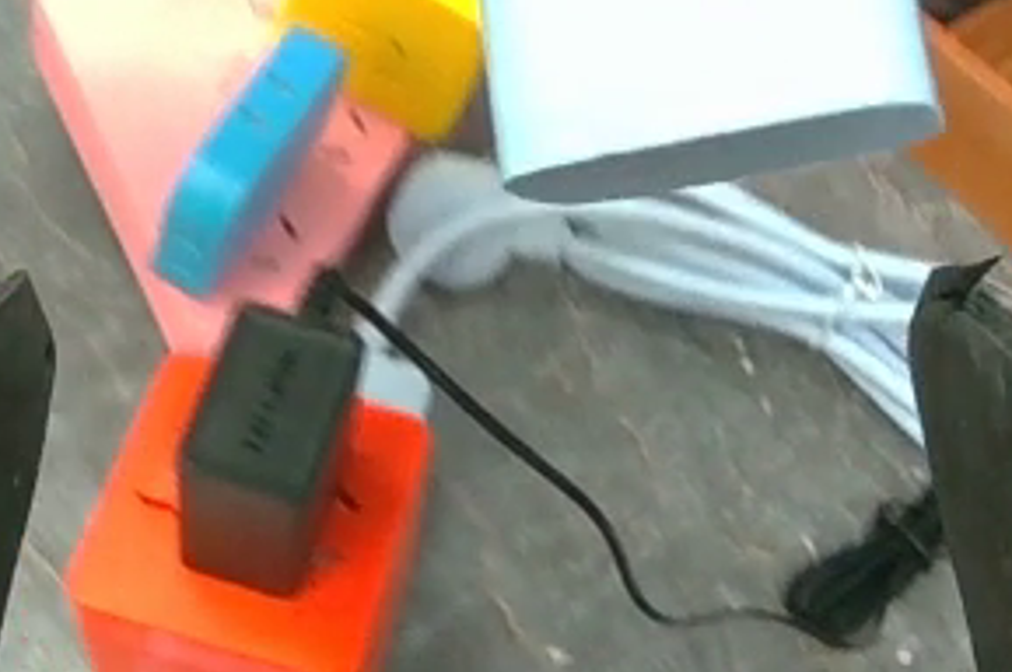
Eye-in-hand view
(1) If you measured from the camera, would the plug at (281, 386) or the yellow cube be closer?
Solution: The plug is in front.
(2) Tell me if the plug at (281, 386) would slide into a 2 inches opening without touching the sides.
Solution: yep
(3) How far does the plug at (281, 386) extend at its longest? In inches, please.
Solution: close to 2.1 inches
